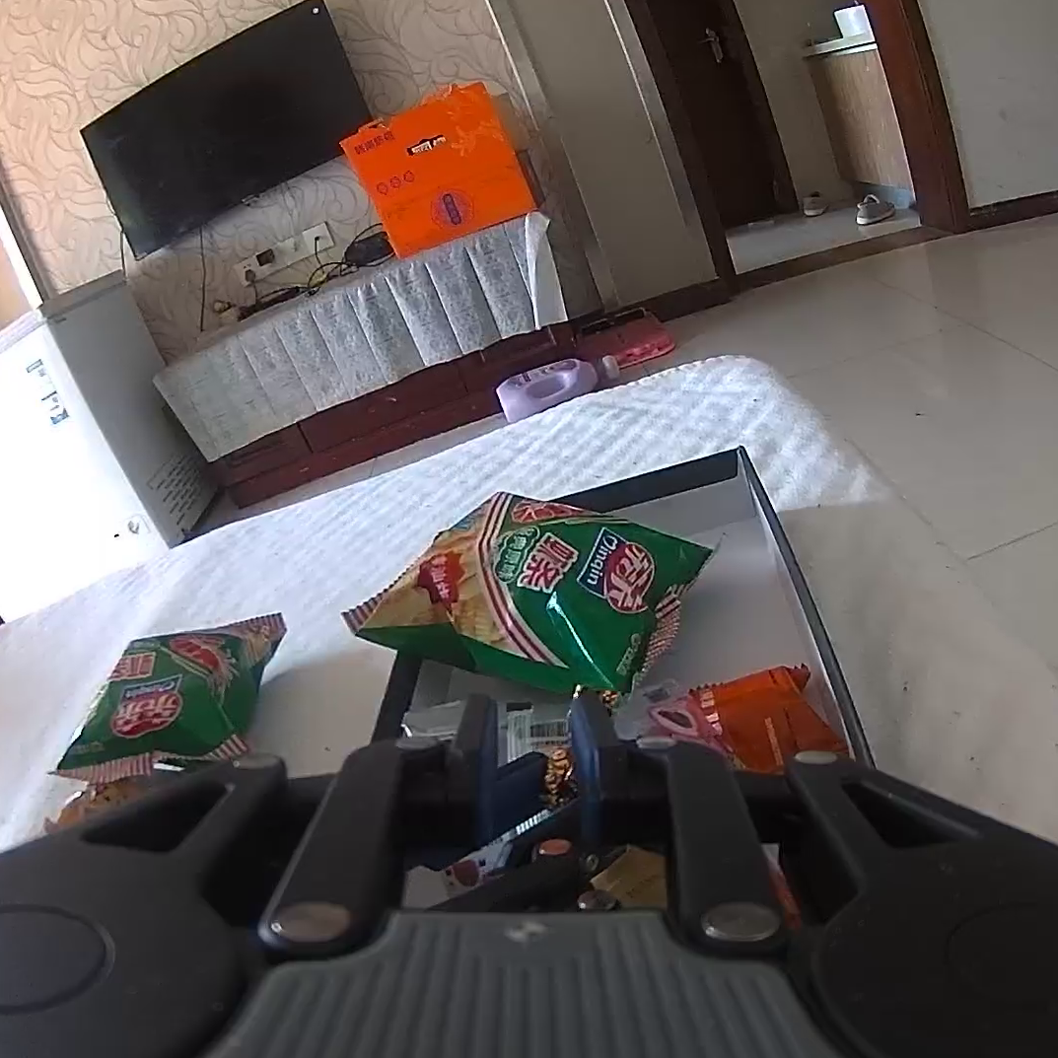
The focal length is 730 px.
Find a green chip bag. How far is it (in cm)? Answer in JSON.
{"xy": [547, 607], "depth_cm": 27.7}
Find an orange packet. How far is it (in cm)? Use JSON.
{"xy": [774, 716], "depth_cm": 22.0}
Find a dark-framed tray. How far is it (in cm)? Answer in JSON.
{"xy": [734, 584], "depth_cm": 33.0}
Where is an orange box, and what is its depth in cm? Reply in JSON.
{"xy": [439, 164], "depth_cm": 170.3}
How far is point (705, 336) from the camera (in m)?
2.063
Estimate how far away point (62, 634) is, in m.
0.617
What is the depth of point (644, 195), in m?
2.115
